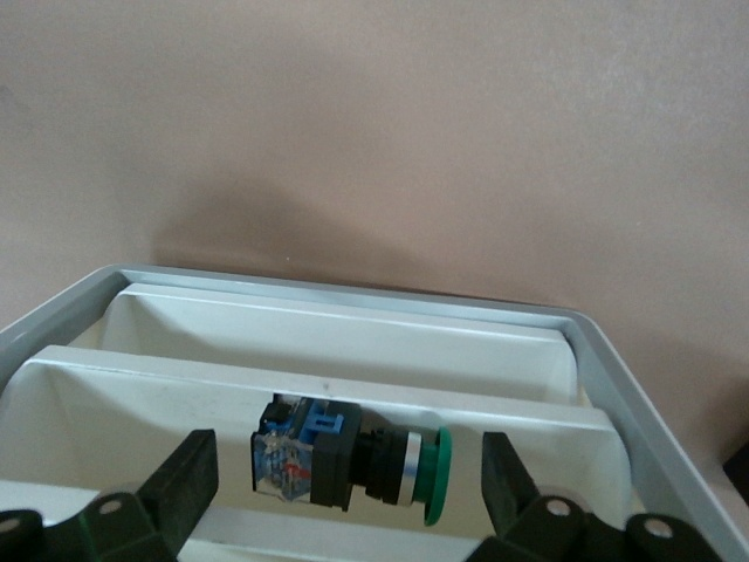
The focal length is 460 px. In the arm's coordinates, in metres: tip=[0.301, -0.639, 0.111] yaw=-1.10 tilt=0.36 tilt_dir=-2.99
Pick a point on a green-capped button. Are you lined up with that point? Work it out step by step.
Green-capped button: pixel (350, 458)
Spot straight below the gripper: (349, 457)
Offset right in the image ≈ 0.000 m
Offset up in the image ≈ -0.002 m
Image right, in the arm's axes = (cos(yaw), sin(yaw)) = (cos(-1.10), sin(-1.10)) = (0.454, -0.891)
Image up, in the arm's axes = (-sin(yaw), cos(yaw)) = (0.891, 0.454)
Move = offset right × image right + offset up × image up = 0.000 × (0.454, -0.891) + (-0.002) × (0.891, 0.454) = (-0.002, -0.001) m
Goal = tip + move = (0.301, -0.639) + (-0.002, -0.001) = (0.299, -0.640) m
Distance to move = √((-0.002)² + (-0.001)²) = 0.002 m
Lined up (within 0.02 m)? 0.002 < 0.02, so yes
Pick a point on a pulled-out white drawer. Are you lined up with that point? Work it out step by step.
Pulled-out white drawer: pixel (293, 376)
Spot straight below the gripper: (349, 457)
Offset right in the image ≈ -0.029 m
Offset up in the image ≈ 0.011 m
Image right, in the arm's axes = (cos(yaw), sin(yaw)) = (cos(-1.10), sin(-1.10)) = (0.454, -0.891)
Image up, in the arm's axes = (-sin(yaw), cos(yaw)) = (0.891, 0.454)
Move = offset right × image right + offset up × image up = -0.029 × (0.454, -0.891) + 0.011 × (0.891, 0.454) = (-0.003, 0.031) m
Goal = tip + move = (0.301, -0.639) + (-0.003, 0.031) = (0.298, -0.608) m
Distance to move = √((-0.003)² + 0.031²) = 0.031 m
Lined up (within 0.02 m)? 0.031 ≥ 0.02, so no
